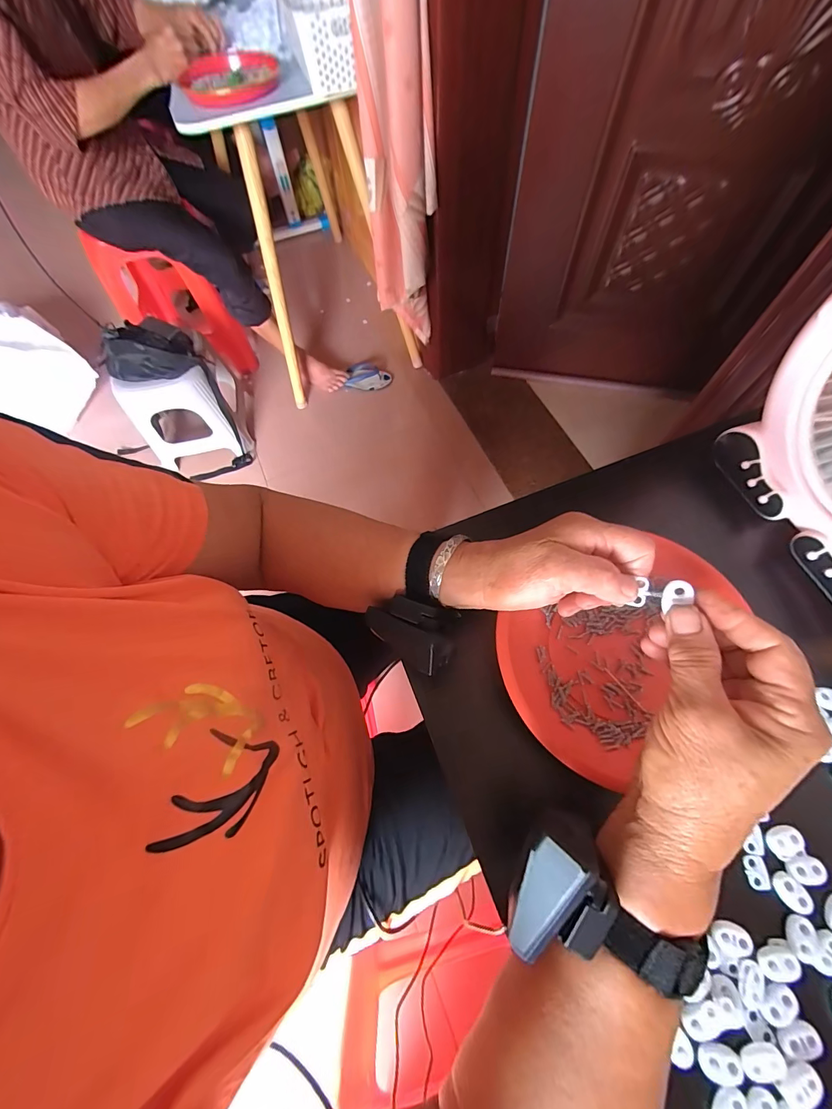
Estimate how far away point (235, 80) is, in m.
0.848
